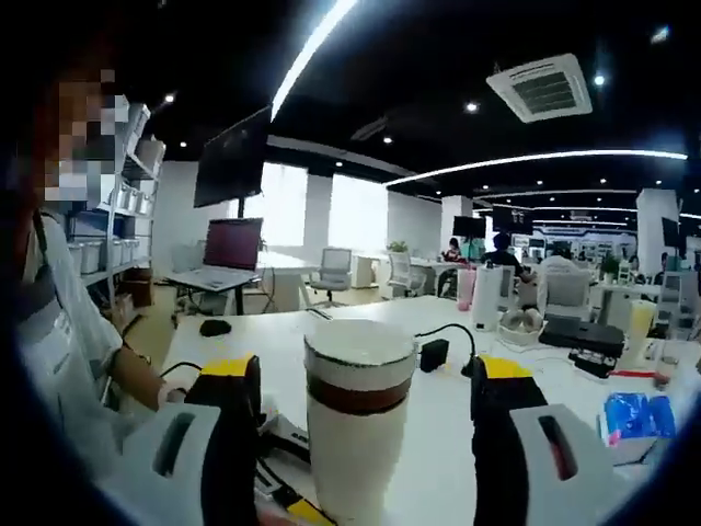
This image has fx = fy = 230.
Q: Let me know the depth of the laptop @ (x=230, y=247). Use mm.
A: 883
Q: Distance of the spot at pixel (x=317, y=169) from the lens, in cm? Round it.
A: 488
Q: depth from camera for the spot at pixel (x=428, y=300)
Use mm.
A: 1155
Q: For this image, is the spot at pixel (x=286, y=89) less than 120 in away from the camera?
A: yes
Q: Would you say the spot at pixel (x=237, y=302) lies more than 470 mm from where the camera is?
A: yes
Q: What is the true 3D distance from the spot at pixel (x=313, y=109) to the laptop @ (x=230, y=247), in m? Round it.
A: 2.95
